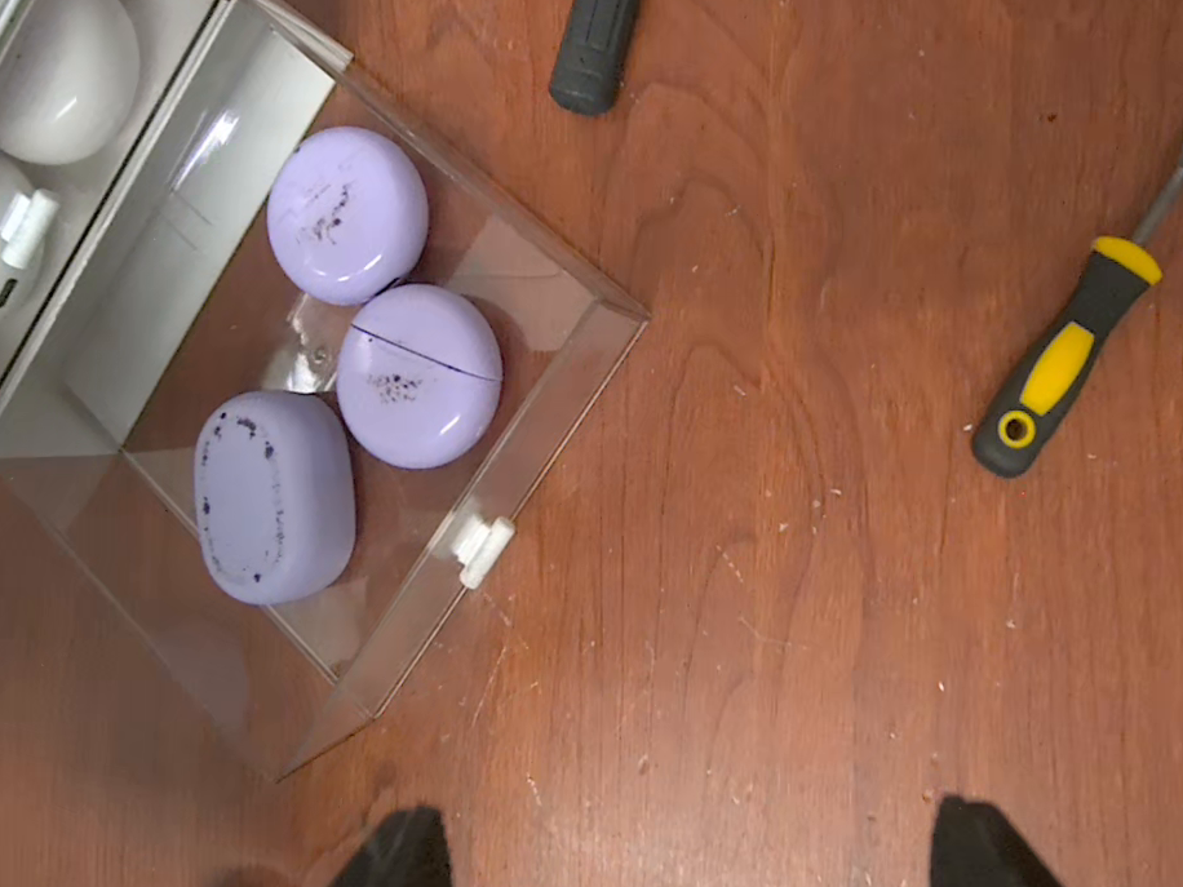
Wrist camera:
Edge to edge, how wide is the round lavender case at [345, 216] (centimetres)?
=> Best guess: 4.8 centimetres.
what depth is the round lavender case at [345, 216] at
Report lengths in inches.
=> Its depth is about 10.1 inches.
